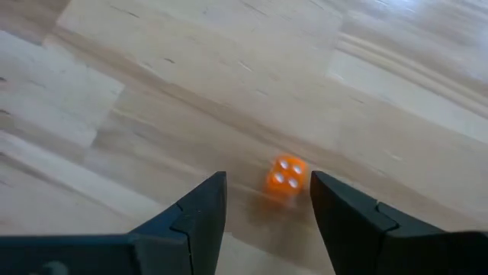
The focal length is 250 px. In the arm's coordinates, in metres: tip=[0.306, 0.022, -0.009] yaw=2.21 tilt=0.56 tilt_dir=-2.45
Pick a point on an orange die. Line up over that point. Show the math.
Orange die: pixel (286, 177)
Where the gripper would land: (272, 179)
Offset right in the image ≈ 0.006 m
Offset up in the image ≈ 0.002 m
Image right, in the arm's axes = (cos(yaw), sin(yaw)) = (cos(2.21), sin(2.21)) = (-0.597, 0.803)
Image up, in the arm's axes = (-sin(yaw), cos(yaw)) = (-0.803, -0.597)
Move = offset right · image right + offset up · image up = 0.006 · (-0.597, 0.803) + 0.002 · (-0.803, -0.597) = (-0.005, 0.004) m
New position = tip + move = (0.306, 0.022) + (-0.005, 0.004) = (0.301, 0.026) m
Length of the move = √((-0.005)² + 0.004²) = 0.006 m
Lined up to begin with (within 0.02 m)? 0.006 < 0.02, so yes
